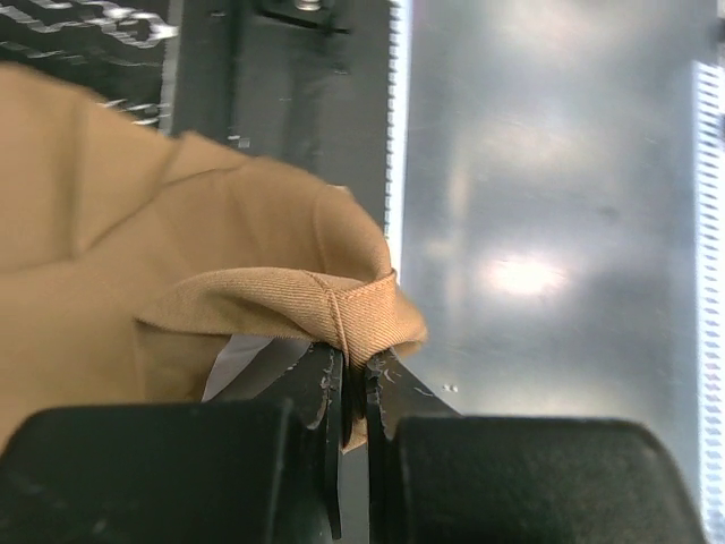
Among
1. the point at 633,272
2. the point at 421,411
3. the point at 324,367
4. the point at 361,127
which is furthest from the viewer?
the point at 633,272

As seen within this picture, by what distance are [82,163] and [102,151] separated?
1.4cm

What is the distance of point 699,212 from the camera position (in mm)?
457

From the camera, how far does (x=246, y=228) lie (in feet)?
0.760

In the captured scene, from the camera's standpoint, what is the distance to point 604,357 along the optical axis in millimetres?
404

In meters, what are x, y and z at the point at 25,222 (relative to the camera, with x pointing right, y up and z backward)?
(-0.180, 0.028, -0.232)

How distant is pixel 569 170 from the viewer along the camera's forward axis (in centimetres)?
40.2

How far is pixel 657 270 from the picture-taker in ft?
1.419

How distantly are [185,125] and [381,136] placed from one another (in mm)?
141

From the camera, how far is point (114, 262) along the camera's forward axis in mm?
237

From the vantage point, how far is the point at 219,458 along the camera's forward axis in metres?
0.039

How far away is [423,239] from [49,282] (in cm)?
24.5

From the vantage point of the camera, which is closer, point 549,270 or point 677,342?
point 549,270

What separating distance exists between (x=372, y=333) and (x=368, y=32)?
1.003ft

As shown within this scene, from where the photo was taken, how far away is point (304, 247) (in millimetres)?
217

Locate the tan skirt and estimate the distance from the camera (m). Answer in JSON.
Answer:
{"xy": [171, 237], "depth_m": 0.240}

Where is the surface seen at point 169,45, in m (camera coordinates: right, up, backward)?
(-0.132, 0.156, -0.296)

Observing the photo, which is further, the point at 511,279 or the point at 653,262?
the point at 653,262
